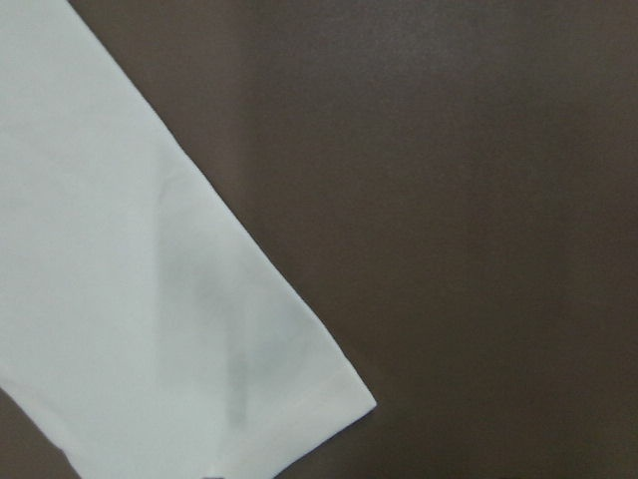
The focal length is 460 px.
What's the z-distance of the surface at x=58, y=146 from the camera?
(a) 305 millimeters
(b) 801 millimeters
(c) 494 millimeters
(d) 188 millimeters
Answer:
d
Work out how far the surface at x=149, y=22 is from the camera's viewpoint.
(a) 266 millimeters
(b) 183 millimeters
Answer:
b
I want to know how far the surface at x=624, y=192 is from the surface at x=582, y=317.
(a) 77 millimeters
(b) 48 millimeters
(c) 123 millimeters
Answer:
b
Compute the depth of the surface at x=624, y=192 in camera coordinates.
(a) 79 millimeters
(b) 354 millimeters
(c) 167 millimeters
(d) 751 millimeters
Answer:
c
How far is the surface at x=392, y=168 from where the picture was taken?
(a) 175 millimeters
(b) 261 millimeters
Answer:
a
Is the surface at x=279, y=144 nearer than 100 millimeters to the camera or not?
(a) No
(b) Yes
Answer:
a
